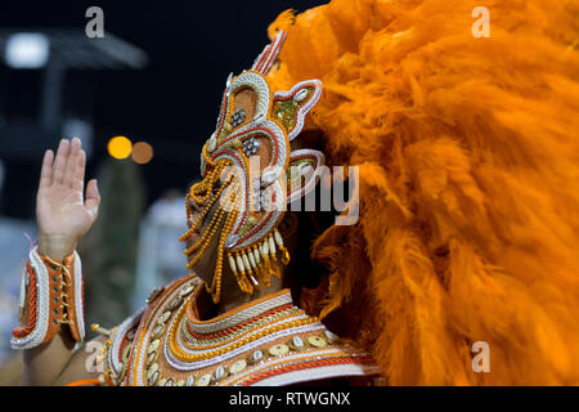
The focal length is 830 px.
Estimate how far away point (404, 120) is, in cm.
109.6
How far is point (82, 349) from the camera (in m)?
1.373
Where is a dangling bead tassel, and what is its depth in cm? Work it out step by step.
Pixel: (273, 256)
Opposite edges: (269, 236), (277, 277)
Size in the image = √((277 - 269)² + (277 - 236)²) = 42 px
True size ≈ 5.9 cm
Depth = focal length × true size / size in the image = 830 × 5.9 / 42 = 116.6 cm
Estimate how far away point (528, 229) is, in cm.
100.8
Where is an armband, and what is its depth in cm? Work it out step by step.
Pixel: (49, 300)
Opposite edges: (35, 346), (75, 251)
Size in the image = √((75 - 35)² + (346 - 251)²) = 103 px
True size ≈ 16.2 cm
Depth = focal length × true size / size in the image = 830 × 16.2 / 103 = 130.5 cm
